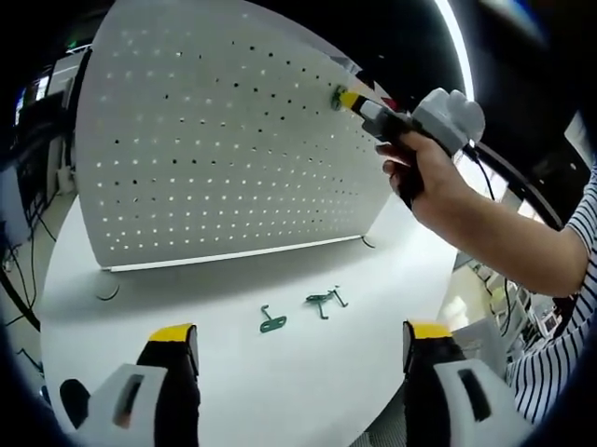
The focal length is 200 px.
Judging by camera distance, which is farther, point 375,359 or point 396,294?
point 396,294

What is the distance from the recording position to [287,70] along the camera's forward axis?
186 mm

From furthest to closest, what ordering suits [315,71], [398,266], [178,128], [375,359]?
1. [398,266]
2. [375,359]
3. [315,71]
4. [178,128]

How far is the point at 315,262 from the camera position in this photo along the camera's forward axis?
43.9cm

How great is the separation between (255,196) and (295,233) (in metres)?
0.147

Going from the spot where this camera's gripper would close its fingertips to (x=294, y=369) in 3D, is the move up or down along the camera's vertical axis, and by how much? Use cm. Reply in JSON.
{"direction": "down", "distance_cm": 13.8}

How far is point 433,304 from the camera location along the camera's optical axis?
1.523ft

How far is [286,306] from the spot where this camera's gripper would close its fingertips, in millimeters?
202

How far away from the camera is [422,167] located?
165 millimetres

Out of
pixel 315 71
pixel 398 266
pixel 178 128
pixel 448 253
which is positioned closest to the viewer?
pixel 178 128

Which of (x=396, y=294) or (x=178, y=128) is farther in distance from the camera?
(x=396, y=294)

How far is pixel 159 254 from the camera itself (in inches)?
9.95

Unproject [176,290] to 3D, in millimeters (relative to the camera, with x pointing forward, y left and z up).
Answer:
(251, 187, -88)

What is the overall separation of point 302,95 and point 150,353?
30.3 cm

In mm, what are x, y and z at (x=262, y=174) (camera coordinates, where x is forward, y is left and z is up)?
(279, 54, 86)

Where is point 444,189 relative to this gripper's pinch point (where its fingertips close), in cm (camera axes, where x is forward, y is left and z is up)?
(2.5, -14.3, 9.2)

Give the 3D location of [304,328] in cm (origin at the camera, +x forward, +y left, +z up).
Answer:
(28.8, -0.9, -15.2)

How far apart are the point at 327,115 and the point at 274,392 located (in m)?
0.401

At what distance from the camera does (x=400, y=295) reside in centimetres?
44.9

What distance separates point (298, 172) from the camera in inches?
12.42

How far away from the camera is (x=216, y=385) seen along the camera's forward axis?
0.169 metres

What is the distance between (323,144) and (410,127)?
164 millimetres

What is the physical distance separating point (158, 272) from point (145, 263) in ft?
0.086

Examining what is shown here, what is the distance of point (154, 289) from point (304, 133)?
329mm

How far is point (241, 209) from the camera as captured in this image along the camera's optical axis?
298 mm

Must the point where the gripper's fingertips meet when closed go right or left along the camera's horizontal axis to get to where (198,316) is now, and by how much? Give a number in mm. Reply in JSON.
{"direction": "left", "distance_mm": 140}

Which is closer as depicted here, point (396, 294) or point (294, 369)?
point (294, 369)
